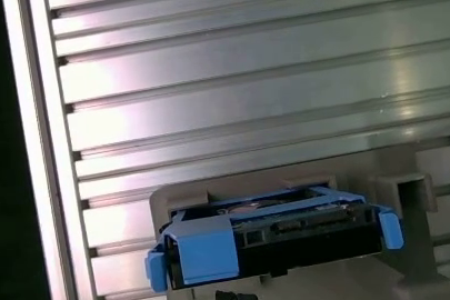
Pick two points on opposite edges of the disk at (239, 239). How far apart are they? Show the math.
Actual span ≈ 11.2 cm
Endpoints: (147, 256), (392, 212)
Span in pixels = √((392 - 147)² + (256 - 212)²) = 249 px
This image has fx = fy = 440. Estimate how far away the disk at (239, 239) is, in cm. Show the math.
Distance from the camera = focal length × actual span / span in pixels = 440 × 11.2 / 249 = 19.8 cm
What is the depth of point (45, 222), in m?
0.355
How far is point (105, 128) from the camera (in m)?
0.360
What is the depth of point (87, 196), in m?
0.359
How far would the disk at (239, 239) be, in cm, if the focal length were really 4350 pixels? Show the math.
Distance from the camera = focal length × actual span / span in pixels = 4350 × 11.2 / 249 = 195.7 cm
